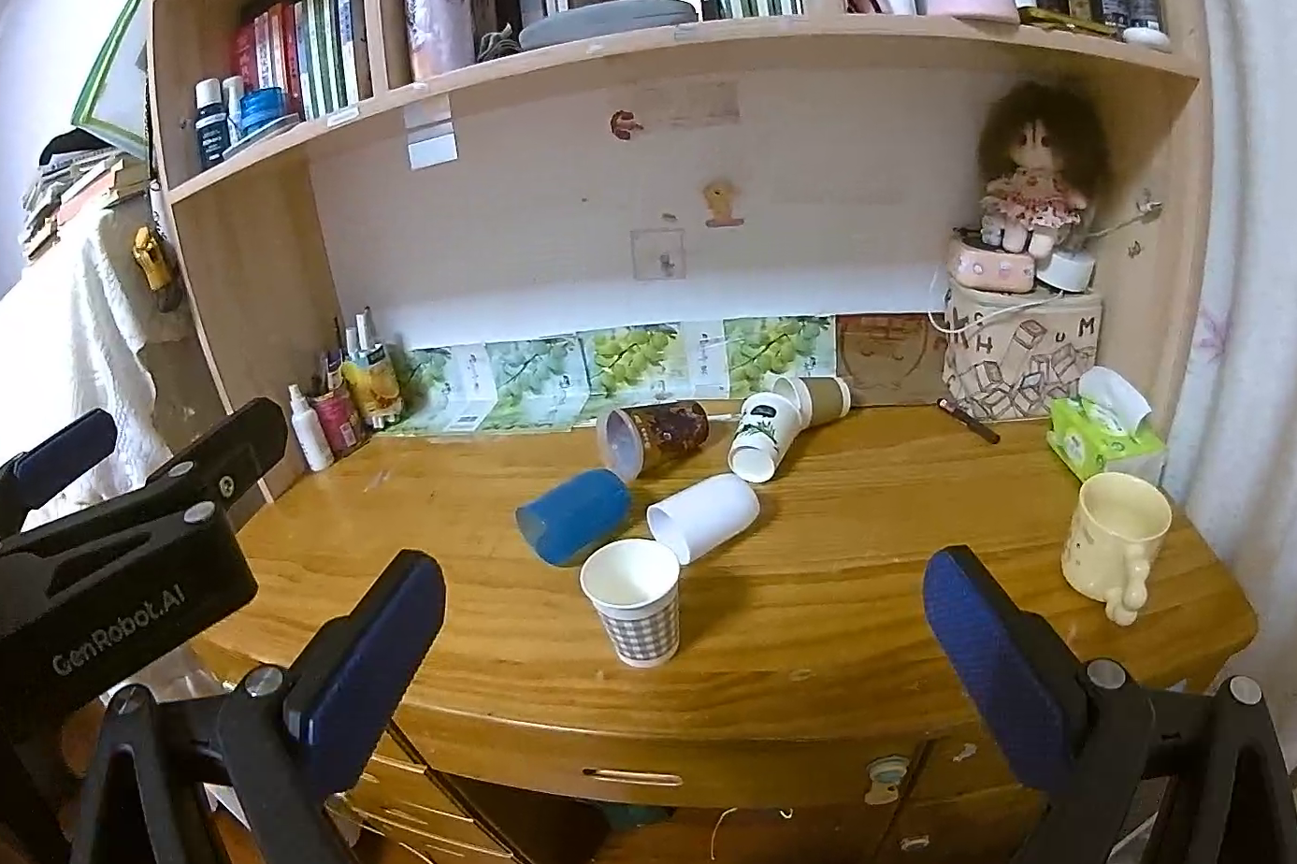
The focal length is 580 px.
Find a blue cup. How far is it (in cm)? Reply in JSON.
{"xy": [586, 508], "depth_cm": 53.7}
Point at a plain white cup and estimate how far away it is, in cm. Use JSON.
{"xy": [712, 511], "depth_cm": 51.1}
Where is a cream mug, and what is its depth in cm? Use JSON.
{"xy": [1122, 516], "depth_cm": 39.7}
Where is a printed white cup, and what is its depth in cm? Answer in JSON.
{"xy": [628, 580], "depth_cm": 41.5}
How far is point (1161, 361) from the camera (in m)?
0.481
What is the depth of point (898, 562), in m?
0.479
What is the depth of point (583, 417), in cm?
80.3
